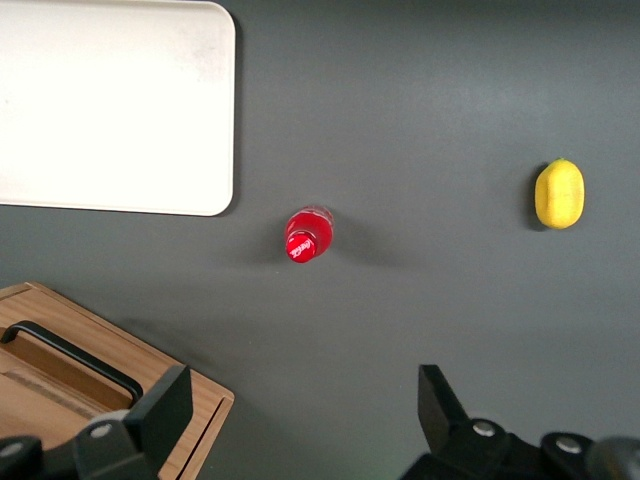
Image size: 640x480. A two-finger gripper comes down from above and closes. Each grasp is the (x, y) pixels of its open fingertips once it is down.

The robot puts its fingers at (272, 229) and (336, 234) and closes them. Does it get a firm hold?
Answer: Yes

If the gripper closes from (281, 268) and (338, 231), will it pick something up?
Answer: Yes

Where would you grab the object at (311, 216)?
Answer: [[274, 234], [333, 230]]

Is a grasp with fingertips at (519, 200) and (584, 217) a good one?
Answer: Yes

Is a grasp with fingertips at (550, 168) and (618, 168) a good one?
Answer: No

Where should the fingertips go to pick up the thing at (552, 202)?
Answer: [[520, 194], [587, 195]]

